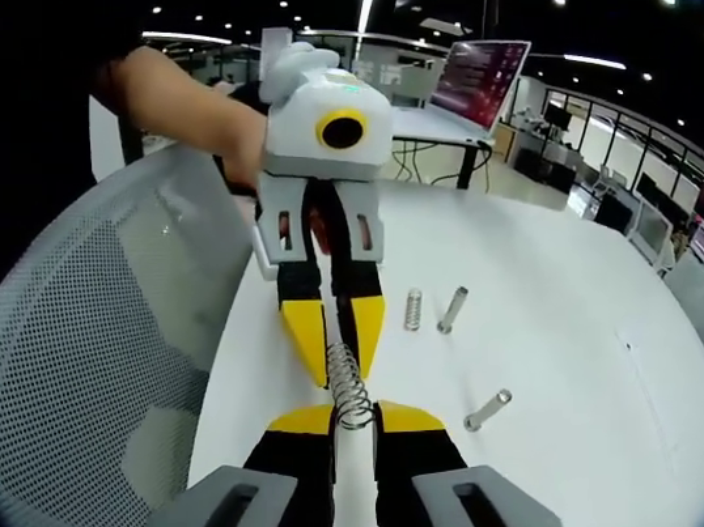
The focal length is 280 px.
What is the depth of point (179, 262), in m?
0.247
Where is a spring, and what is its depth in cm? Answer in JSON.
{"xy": [353, 407], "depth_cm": 11.8}
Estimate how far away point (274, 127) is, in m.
0.131
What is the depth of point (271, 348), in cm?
25.2
